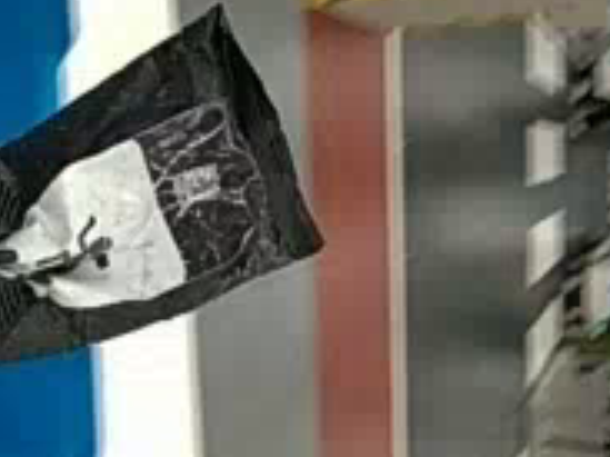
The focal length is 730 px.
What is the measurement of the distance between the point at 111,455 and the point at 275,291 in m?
1.789

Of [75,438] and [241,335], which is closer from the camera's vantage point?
[75,438]

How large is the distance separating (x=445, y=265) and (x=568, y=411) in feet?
16.427

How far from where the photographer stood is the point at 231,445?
201.2 cm

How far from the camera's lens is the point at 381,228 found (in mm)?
3160

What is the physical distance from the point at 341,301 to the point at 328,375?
287mm

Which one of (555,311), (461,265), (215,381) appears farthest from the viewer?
(555,311)

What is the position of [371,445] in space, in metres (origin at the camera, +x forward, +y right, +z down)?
(3.115, 0.280, 0.936)

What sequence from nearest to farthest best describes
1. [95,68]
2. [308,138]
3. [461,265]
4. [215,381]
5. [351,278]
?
[95,68]
[215,381]
[308,138]
[351,278]
[461,265]

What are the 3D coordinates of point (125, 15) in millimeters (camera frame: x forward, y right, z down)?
(469, -118, -139)

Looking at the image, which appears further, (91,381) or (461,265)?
(461,265)

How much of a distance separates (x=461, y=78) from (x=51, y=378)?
4.271 m

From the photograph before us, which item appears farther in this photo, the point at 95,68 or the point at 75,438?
the point at 95,68

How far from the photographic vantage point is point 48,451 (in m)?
0.321

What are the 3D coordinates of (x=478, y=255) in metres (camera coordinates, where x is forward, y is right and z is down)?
(4.806, 1.118, 0.178)

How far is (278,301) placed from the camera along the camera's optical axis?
2.260 meters

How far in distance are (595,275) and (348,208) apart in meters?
6.550

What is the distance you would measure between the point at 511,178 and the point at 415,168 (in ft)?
7.997

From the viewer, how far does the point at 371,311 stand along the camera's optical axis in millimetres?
3091

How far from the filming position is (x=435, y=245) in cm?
391.2

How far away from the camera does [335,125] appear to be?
8.892ft

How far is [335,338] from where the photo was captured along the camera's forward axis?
273.0 cm

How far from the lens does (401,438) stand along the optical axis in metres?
3.467
